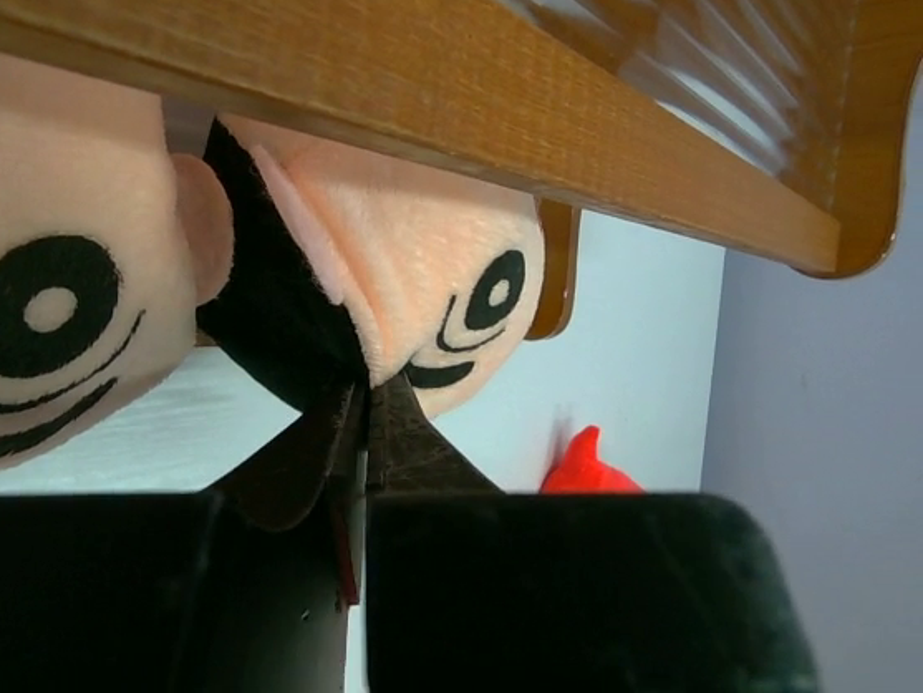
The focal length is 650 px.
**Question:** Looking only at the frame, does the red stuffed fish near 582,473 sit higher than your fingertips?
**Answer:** no

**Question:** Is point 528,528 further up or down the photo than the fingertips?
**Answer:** down

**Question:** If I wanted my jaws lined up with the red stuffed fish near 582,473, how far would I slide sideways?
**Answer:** right 12.2 centimeters

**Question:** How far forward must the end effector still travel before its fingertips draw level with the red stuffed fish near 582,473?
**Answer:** approximately 9.1 centimeters

